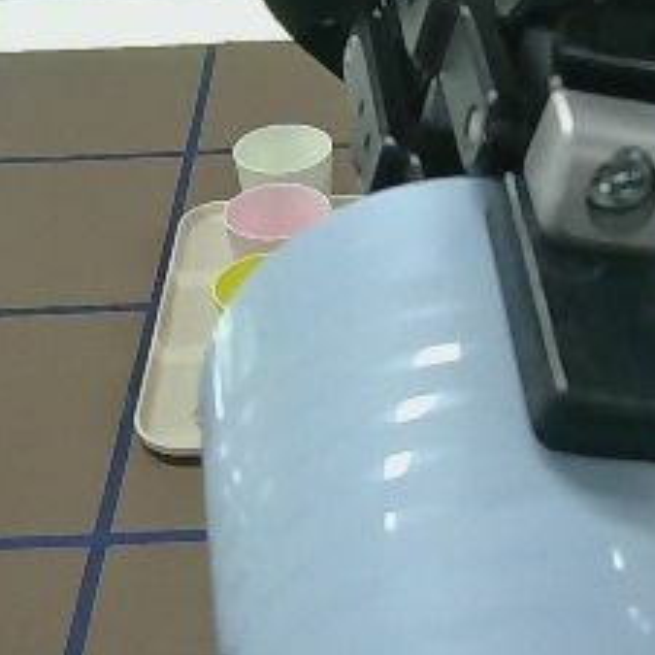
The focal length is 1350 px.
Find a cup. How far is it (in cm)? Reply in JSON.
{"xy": [286, 152], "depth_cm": 104.1}
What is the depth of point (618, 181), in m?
0.155
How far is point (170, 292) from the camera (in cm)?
102.8
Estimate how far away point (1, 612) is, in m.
0.767
